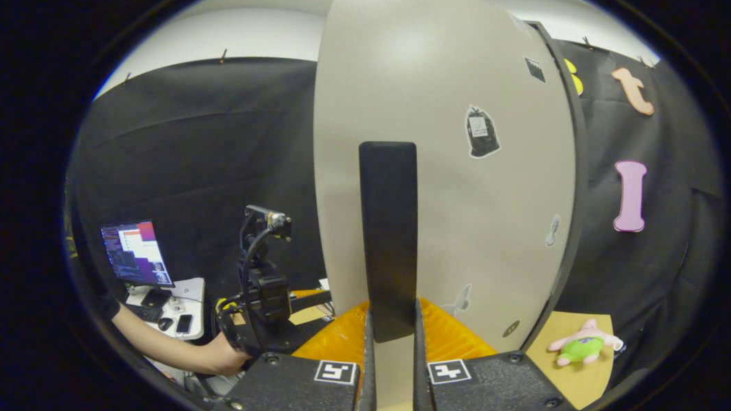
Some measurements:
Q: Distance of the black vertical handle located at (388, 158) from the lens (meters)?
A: 0.114m
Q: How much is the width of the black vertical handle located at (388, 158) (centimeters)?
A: 3.1cm
